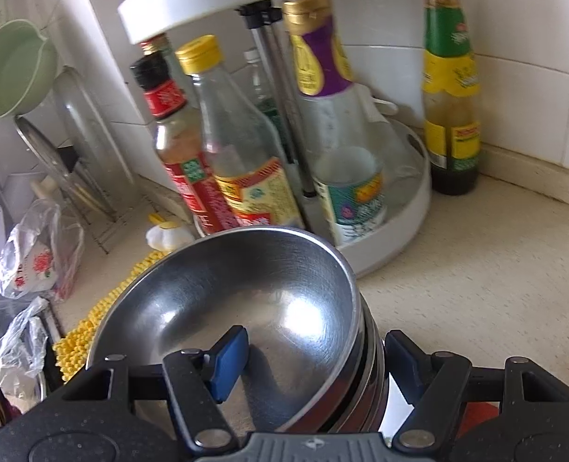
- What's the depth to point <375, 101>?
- ~0.453 m
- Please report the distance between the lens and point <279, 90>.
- ~0.351 m
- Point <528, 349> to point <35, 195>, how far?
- ~0.714 m
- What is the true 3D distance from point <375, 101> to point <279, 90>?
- ~0.171 m
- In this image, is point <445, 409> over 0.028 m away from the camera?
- yes
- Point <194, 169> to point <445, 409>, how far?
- ~0.288 m
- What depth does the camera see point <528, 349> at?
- ~0.237 m
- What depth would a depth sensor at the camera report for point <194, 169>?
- ~0.307 m
